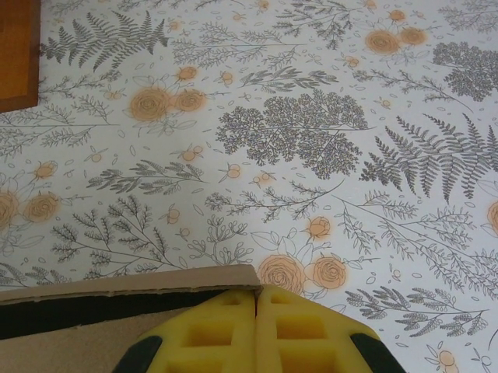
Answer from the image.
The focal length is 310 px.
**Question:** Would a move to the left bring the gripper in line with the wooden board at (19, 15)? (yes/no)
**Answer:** yes

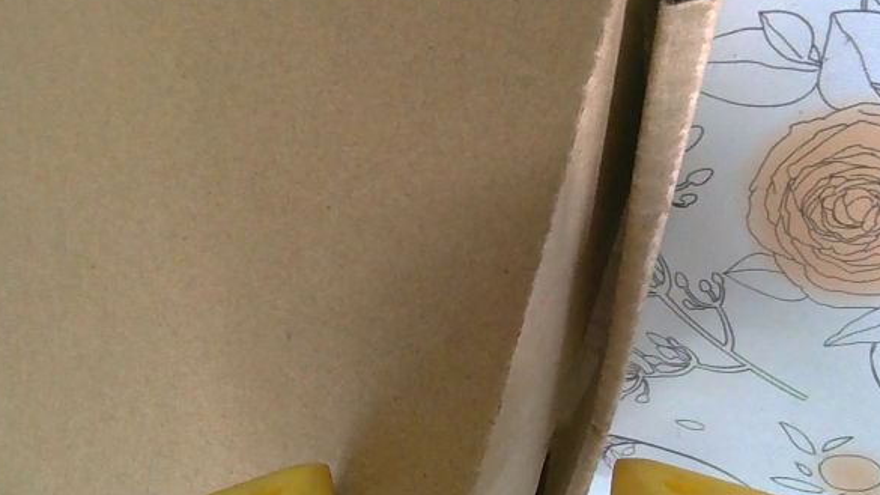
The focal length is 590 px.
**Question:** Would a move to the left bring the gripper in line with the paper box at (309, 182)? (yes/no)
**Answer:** yes

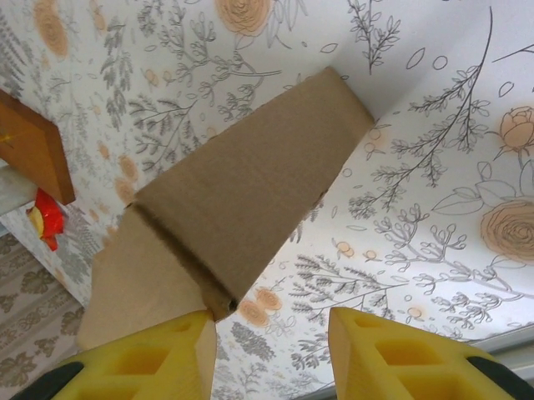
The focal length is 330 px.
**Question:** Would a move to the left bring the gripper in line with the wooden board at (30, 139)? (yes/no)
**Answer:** yes

